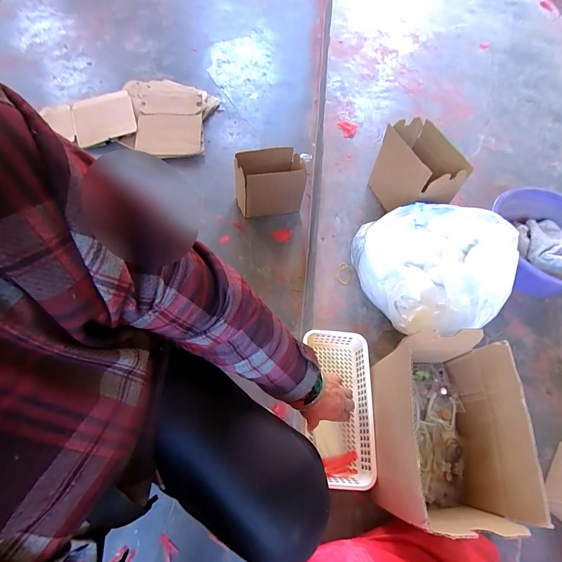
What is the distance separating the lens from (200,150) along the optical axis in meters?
1.16

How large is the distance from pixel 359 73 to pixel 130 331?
134.3 centimetres

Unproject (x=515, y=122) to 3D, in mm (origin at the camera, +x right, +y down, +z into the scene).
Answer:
(830, -560, 1081)

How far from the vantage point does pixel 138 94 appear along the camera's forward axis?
129.5 centimetres

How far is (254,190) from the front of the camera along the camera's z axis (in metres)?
0.94

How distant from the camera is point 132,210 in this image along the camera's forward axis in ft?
0.80

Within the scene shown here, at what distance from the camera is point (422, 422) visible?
0.49 meters

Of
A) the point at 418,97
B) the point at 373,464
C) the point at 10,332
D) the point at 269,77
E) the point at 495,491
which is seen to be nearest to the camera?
the point at 10,332

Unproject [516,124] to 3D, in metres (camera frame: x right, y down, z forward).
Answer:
(0.835, -0.552, 1.079)

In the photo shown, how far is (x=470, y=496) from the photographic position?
45.6cm

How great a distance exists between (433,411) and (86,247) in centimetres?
53.2

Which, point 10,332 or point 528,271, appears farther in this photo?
point 528,271

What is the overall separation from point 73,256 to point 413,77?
4.676 ft

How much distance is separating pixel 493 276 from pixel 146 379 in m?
0.64

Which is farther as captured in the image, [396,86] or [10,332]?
[396,86]

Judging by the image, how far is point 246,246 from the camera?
983 millimetres

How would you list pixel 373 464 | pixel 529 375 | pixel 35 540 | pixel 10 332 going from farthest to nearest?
1. pixel 529 375
2. pixel 373 464
3. pixel 35 540
4. pixel 10 332

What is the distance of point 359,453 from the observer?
550 millimetres

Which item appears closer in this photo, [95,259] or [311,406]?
[95,259]

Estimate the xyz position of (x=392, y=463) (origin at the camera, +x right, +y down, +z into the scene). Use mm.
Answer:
(166, 273, 446)

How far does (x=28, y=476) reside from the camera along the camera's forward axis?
0.588ft

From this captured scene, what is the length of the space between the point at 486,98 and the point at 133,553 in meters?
1.68

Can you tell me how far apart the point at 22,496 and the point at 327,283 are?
627mm
